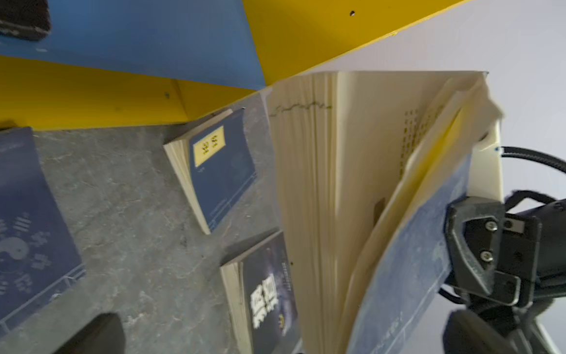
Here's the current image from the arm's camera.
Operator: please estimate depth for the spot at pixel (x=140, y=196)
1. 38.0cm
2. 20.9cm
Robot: 1
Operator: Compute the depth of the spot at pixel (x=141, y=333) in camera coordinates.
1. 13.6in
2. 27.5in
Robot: 1
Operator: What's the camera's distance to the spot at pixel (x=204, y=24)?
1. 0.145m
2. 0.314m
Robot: 2
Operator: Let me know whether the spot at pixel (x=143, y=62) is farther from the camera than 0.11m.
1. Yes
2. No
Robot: 1
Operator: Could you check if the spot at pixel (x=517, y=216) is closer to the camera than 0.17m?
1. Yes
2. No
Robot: 2
